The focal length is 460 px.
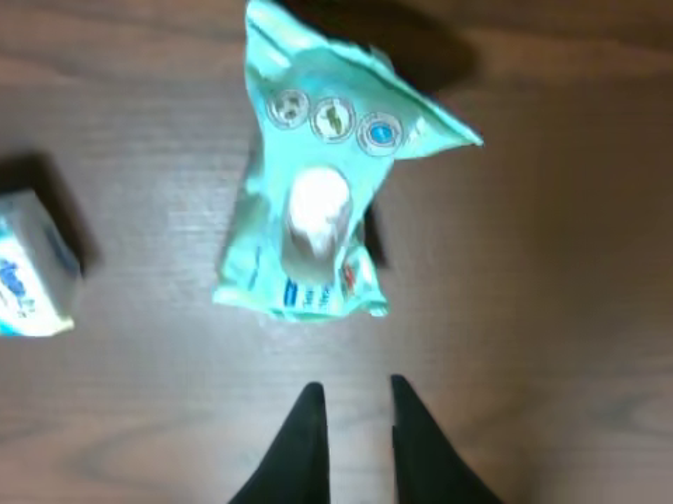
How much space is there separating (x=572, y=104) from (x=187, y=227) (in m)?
0.167

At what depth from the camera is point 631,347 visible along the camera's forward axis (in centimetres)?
25.6

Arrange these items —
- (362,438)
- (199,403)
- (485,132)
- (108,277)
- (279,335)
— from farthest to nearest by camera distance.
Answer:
1. (362,438)
2. (199,403)
3. (279,335)
4. (108,277)
5. (485,132)

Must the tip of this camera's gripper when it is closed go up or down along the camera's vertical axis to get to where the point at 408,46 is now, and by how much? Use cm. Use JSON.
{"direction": "up", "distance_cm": 10.9}

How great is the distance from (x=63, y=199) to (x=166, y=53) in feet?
0.244

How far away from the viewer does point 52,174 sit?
7.08 inches

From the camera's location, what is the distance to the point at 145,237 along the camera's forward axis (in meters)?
0.197

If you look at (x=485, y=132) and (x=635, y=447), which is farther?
(x=635, y=447)

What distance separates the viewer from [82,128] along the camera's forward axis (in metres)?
0.171

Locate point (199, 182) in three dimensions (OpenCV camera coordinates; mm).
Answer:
(-55, -28, 186)

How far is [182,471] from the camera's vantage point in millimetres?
282

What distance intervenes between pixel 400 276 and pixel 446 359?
6.4cm

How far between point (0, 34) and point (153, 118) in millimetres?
53

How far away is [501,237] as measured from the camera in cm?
21.0

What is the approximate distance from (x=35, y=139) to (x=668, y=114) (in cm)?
25.2

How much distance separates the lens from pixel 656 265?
22.5 cm

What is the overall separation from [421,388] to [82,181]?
0.653 ft

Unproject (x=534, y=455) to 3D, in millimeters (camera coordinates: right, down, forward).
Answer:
(133, 137, 301)

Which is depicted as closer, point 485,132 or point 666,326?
point 485,132

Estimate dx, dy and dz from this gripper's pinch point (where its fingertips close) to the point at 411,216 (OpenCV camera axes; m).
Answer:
(0.032, -0.050, 0.106)

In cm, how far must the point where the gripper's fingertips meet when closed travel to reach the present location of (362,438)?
20.0

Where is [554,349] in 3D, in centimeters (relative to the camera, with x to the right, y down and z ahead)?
(12.2, 5.4, 25.1)

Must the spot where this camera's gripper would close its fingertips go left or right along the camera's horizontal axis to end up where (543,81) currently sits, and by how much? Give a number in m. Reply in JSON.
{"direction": "right", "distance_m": 0.079}

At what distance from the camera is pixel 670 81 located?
0.583ft

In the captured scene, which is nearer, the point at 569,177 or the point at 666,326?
the point at 569,177

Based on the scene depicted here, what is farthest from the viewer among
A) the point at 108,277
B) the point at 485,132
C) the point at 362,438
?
the point at 362,438

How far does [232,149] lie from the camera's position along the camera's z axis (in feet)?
0.590
